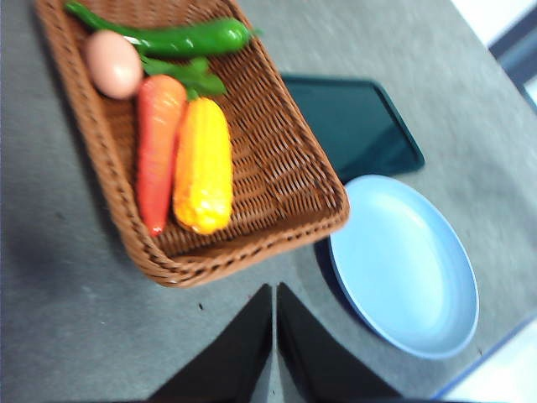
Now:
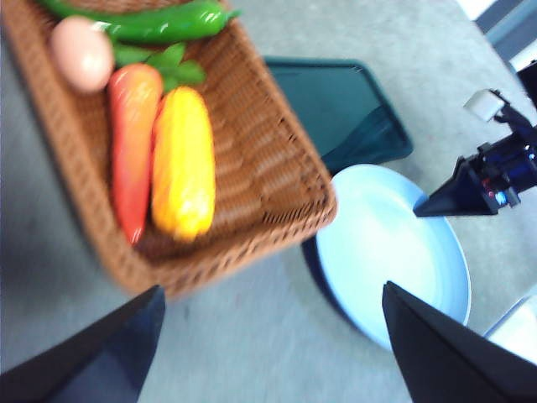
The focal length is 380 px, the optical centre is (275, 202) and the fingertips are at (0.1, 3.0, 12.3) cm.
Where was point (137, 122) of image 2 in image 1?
[161, 127]
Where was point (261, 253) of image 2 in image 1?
[275, 250]
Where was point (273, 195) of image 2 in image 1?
[287, 199]
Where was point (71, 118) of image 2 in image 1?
[102, 121]
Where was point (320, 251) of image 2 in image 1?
[333, 255]
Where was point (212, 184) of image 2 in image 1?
[230, 186]
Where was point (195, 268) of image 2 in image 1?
[213, 261]
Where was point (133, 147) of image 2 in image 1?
[157, 149]
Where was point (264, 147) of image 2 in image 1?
[279, 155]
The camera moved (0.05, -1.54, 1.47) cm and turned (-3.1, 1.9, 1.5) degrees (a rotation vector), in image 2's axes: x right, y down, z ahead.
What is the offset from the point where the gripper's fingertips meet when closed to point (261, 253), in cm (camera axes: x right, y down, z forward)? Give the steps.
Match in image 1: (275, 250)
Lens distortion: small
With the camera's turn undone = (275, 250) rotated by (3.1, -1.9, -1.5) degrees = (263, 229)
Shift in y = 229 - 253 = -24 px
Pixels from centre = 229 - 202 = 27 px
Depth = (focal length · move down - pixels from centre · move ahead) / shift = (380 · (-1.54) - 27 · 1.47) / (-24) = (-585.2 - 39.69) / (-24) = -624.89 / (-24) = 26.0 cm
Right of the camera = (x - centre x) · depth / focal length = (261 - 275) · 26.0 / 380 = -1.0 cm
Down from the camera = (y - centre y) · depth / focal length = (253 - 202) · 26.0 / 380 = 3.5 cm
From the fingertips = (right, down, depth) - fingertips = (-1.0, 3.5, 26.0) - (0.1, 3.0, 12.3) = (-1.1, 0.5, 13.7) cm
Would the fingertips close on that exact spot? no
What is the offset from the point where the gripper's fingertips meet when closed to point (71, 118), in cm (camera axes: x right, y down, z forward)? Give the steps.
Match in image 1: (102, 121)
Lens distortion: small, but there's too little parallax to triangulate reliably
Depth ≈ 25.2 cm
Right of the camera = (x - centre x) · depth / focal length = (71 - 275) · 25.2 / 380 = -13.5 cm
Down from the camera = (y - centre y) · depth / focal length = (118 - 202) · 25.2 / 380 = -5.6 cm
From the fingertips = (right, down, depth) - fingertips = (-13.5, -5.6, 25.2) - (0.1, 3.0, 12.3) = (-13.6, -8.6, 12.9) cm
Would the fingertips close on that exact spot? no
